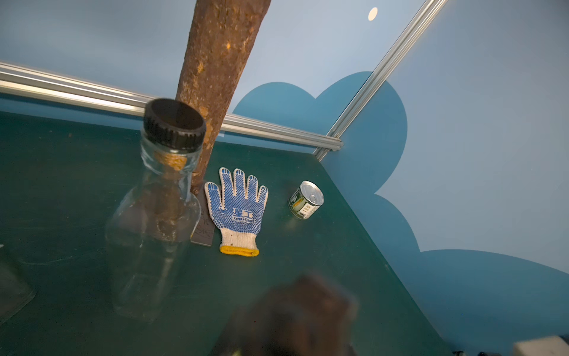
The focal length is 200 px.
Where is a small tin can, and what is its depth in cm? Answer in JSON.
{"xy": [307, 199], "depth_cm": 47.6}
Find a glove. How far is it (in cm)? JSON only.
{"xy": [236, 208], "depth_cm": 41.1}
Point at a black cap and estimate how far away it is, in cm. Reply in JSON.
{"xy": [172, 130], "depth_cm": 8.8}
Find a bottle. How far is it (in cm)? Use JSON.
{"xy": [151, 225], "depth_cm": 13.0}
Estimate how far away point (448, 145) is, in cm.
51.3
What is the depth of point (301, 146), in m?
0.703
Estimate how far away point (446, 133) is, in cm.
51.4
